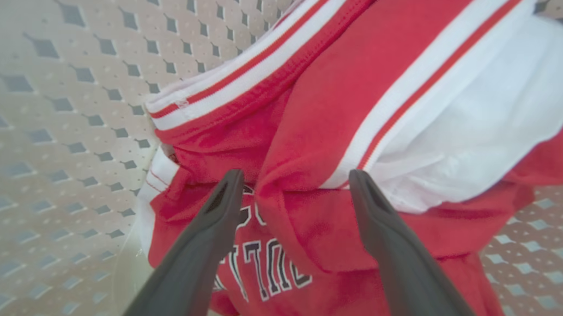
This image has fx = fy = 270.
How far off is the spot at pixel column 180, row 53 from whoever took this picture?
0.123 metres
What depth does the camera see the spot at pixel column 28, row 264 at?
0.112 metres
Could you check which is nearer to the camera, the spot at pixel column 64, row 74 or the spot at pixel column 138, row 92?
the spot at pixel column 64, row 74
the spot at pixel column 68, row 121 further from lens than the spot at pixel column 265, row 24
no
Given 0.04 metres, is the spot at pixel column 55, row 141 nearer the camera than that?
no
